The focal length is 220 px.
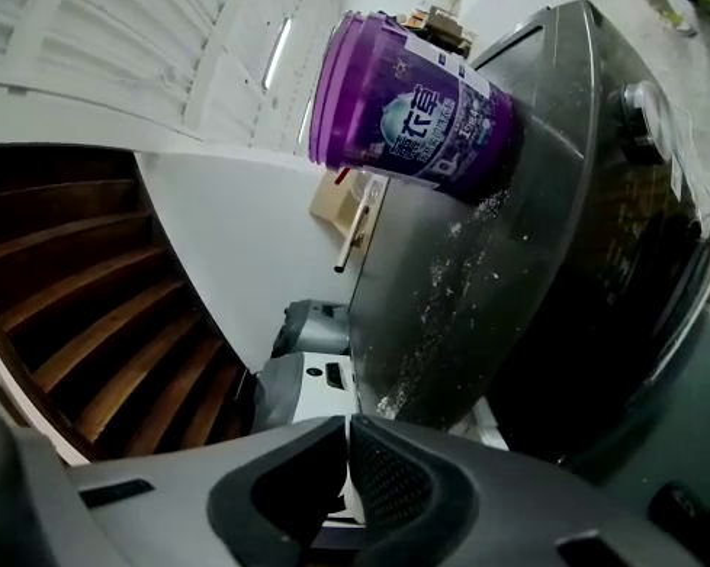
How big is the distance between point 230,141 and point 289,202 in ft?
7.608

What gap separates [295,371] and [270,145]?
190.73 inches

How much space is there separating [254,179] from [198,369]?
134.7cm

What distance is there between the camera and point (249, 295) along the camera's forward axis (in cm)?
154.2

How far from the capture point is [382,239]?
507 millimetres

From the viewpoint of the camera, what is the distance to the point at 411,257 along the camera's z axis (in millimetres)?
323

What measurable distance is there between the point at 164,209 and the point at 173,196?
0.379 ft

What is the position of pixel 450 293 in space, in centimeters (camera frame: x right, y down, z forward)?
(9.4, 0.9, 20.7)

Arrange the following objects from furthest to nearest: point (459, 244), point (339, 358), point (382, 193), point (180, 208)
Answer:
point (180, 208)
point (339, 358)
point (382, 193)
point (459, 244)

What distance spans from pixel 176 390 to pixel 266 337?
782 mm

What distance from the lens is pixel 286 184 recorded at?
1.404 meters

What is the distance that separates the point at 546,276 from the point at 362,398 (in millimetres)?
344

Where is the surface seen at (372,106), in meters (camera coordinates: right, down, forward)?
(0.014, -0.137, 0.148)

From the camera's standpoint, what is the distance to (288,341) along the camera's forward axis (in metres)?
1.109

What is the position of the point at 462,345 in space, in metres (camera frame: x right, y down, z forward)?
(0.091, 0.051, 0.170)

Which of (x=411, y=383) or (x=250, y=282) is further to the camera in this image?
(x=250, y=282)

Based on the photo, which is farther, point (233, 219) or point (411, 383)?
point (233, 219)

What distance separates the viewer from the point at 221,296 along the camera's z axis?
149.8cm

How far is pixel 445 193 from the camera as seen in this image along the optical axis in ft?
0.793

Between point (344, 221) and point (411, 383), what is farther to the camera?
point (344, 221)

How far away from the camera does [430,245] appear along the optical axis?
0.274 meters

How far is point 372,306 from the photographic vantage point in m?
0.456

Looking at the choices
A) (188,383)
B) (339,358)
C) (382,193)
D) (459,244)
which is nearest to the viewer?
(459,244)
